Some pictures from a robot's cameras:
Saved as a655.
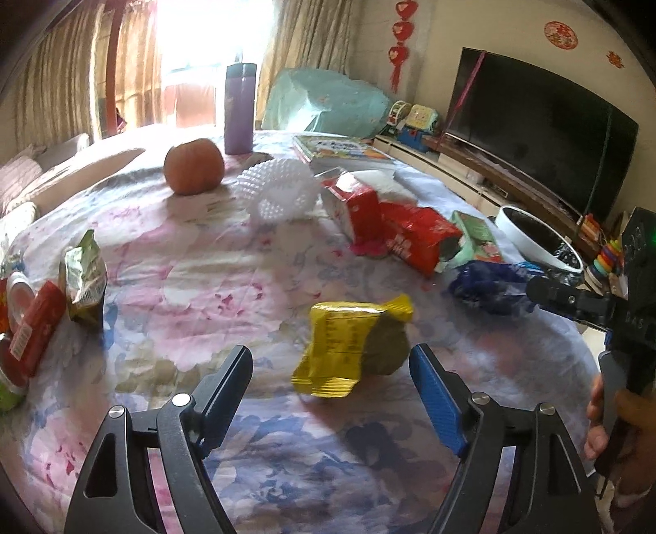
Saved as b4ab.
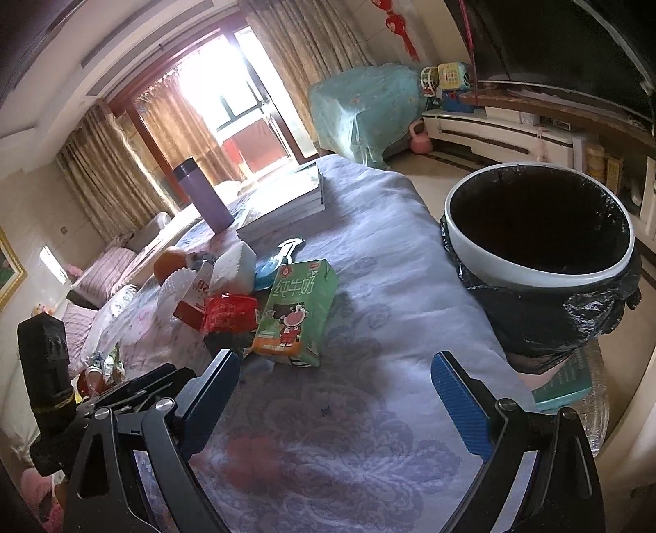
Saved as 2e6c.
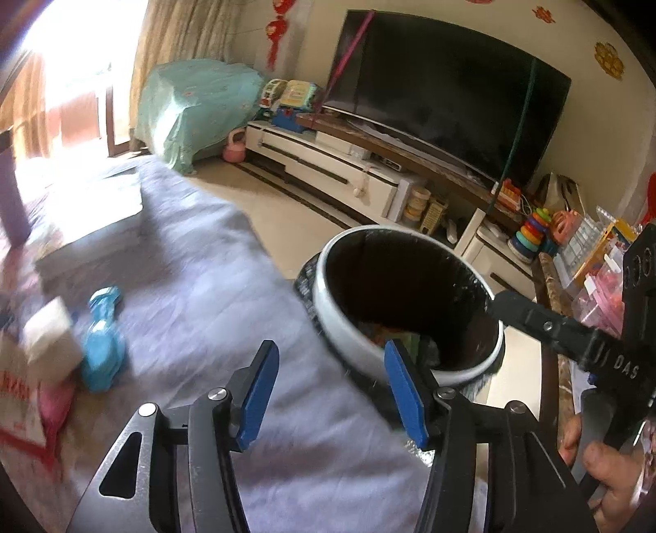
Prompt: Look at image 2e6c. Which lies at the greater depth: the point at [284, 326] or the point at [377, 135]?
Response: the point at [377, 135]

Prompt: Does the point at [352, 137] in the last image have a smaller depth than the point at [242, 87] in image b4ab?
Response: yes

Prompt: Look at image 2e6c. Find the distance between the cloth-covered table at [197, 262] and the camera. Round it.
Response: 20 centimetres

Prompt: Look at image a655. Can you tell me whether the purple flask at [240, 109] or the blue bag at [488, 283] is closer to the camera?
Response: the blue bag

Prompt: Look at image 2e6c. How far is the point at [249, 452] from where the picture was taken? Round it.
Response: 11 centimetres

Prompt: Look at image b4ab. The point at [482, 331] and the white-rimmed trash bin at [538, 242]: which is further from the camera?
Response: the white-rimmed trash bin at [538, 242]

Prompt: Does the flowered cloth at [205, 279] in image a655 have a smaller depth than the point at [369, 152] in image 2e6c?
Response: yes

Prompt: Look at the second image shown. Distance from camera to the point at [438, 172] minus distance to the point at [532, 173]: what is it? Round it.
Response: 111 centimetres

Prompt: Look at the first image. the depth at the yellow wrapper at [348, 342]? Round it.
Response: 12 centimetres

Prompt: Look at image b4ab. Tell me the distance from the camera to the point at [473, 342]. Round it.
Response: 14 centimetres

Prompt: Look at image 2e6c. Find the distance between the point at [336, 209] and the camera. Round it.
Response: 129 centimetres

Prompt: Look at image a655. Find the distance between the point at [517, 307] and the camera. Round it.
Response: 18 centimetres

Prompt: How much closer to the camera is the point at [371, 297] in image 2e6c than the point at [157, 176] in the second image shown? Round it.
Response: 167 centimetres

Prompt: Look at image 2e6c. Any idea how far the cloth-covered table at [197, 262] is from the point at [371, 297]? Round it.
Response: 21 centimetres

